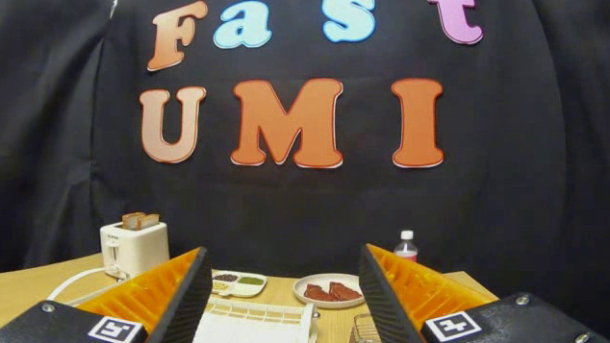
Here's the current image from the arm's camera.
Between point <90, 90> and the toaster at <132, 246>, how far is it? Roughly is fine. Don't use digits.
seven hundred eighty-seven millimetres
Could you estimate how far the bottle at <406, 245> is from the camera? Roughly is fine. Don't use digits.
seven hundred one millimetres
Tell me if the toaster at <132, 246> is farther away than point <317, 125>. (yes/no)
no
